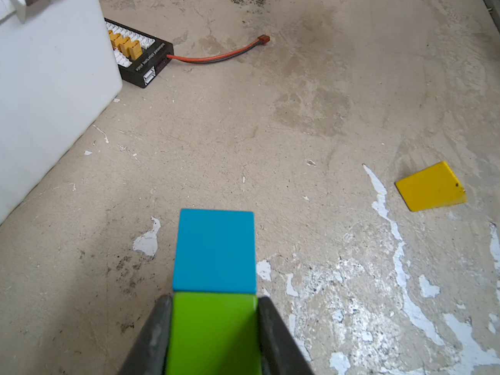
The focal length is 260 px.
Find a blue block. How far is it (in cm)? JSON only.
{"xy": [214, 252], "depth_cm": 9.7}
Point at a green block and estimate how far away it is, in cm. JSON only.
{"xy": [214, 342], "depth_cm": 8.1}
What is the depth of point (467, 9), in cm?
41.3
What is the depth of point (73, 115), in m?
0.245
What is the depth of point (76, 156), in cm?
26.2
